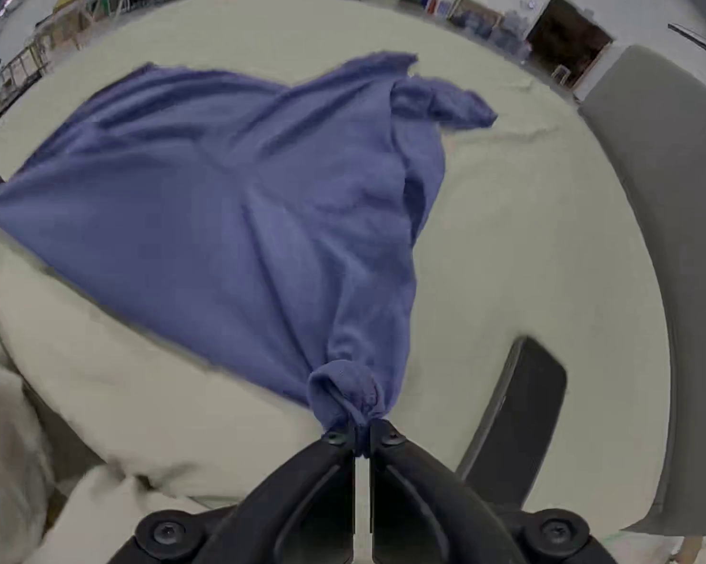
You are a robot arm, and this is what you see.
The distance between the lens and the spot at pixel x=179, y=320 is 4.4 inches.
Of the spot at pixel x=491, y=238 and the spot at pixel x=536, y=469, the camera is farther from the spot at pixel x=491, y=238.
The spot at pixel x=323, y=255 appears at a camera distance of 5.2 inches.
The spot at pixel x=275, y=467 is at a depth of 5.1 inches.
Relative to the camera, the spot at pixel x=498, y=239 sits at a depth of 9.4 inches.
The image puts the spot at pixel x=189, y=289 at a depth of 4.6 inches.
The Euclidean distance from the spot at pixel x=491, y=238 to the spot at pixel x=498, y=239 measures 0.4 inches.
